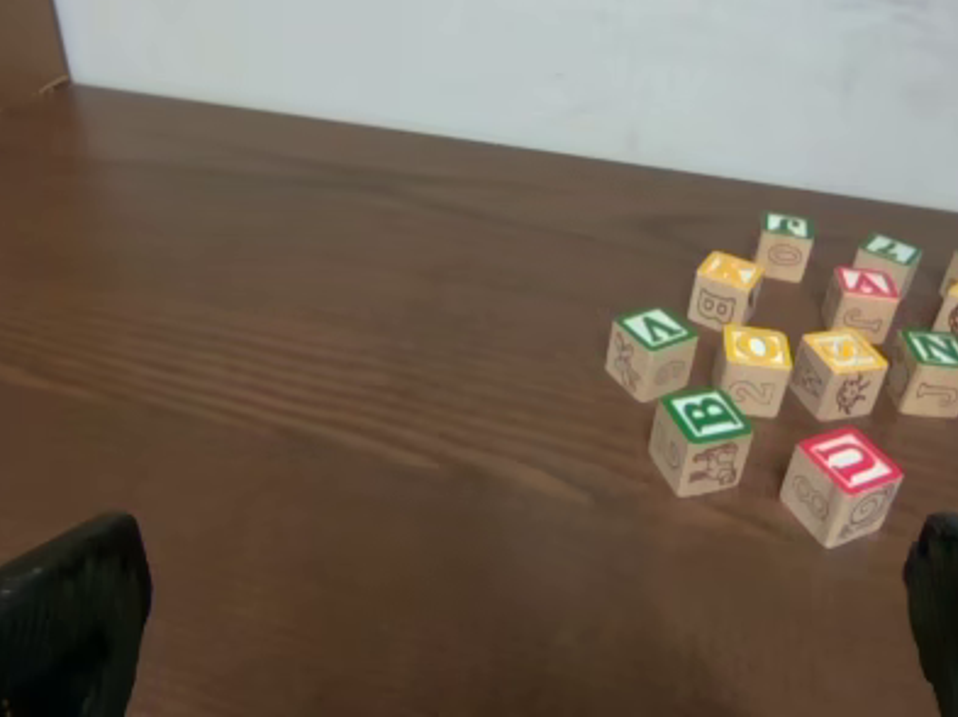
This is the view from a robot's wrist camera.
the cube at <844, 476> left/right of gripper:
right
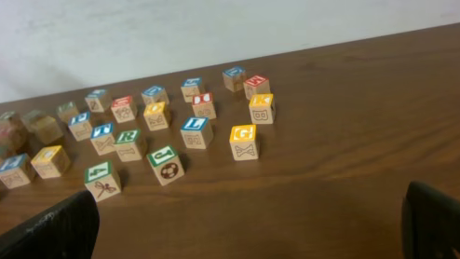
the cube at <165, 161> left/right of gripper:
left
